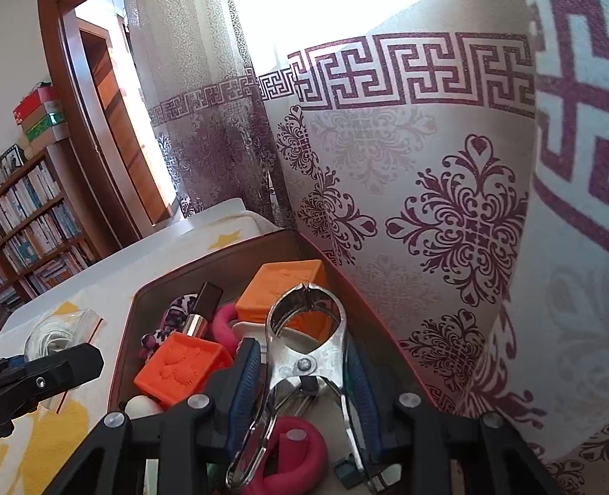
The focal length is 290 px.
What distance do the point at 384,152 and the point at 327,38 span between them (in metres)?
0.09

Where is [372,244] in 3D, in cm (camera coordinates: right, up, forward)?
(5.7, 0.3, 23.8)

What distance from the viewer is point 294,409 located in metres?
0.17

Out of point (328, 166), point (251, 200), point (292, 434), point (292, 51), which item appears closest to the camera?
point (292, 434)

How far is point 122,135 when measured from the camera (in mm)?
2048

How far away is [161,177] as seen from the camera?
8.766 ft

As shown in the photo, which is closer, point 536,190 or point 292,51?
point 536,190

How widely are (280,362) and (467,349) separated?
0.24m

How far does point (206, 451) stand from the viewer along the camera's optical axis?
0.194 feet

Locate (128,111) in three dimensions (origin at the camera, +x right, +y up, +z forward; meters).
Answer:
(-1.560, 1.262, 2.045)

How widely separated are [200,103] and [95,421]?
1.804 feet

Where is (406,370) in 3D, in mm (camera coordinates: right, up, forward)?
(50, -59, 126)

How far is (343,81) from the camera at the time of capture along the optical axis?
16.8 cm

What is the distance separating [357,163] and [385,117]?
4.3cm

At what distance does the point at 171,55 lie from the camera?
43.2 cm

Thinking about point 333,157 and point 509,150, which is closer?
point 509,150

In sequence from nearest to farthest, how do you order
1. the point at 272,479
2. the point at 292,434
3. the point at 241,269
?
the point at 272,479, the point at 292,434, the point at 241,269

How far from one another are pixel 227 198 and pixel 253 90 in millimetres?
250

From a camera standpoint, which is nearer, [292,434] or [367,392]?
[367,392]

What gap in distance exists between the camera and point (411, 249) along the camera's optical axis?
8.89 inches

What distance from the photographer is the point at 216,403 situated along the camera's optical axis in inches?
2.93

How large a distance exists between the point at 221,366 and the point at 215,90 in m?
0.53

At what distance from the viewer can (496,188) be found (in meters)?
0.16
